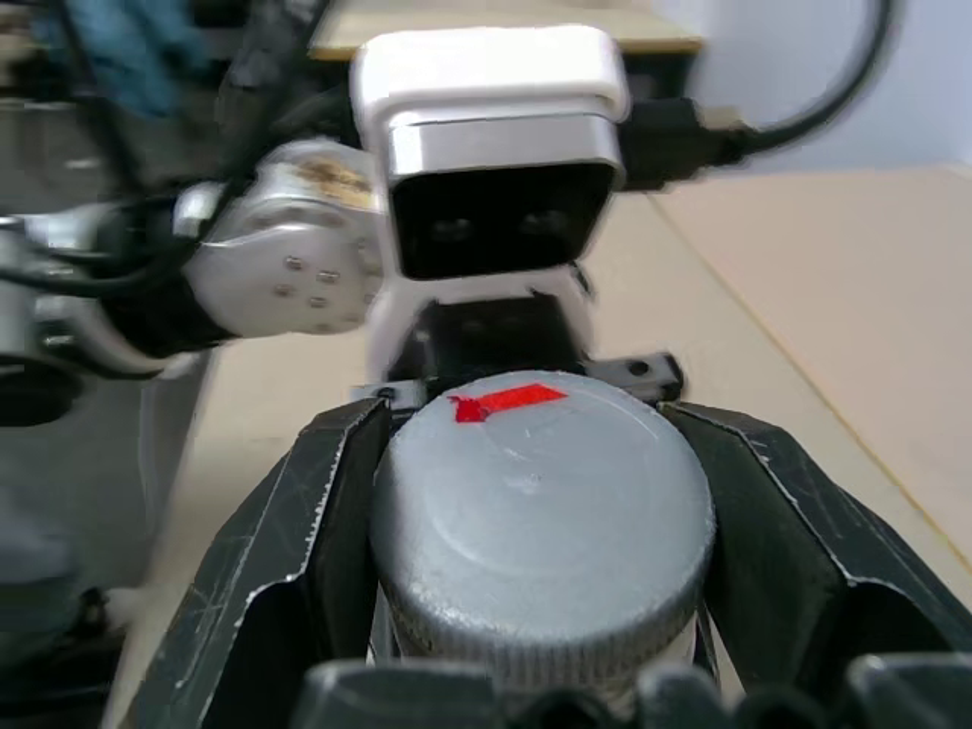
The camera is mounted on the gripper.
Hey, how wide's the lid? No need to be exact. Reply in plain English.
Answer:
I'd say 44 mm.
